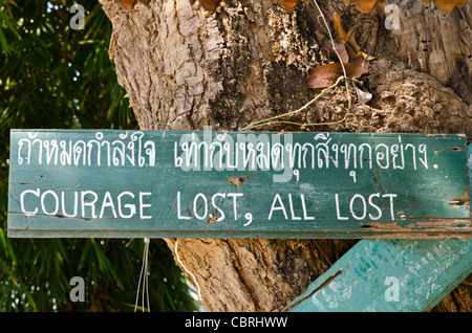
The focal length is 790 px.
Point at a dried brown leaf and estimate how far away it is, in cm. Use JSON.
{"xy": [343, 32], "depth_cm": 129.6}
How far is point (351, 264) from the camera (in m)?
1.202
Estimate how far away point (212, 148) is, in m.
1.196
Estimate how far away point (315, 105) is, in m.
1.255
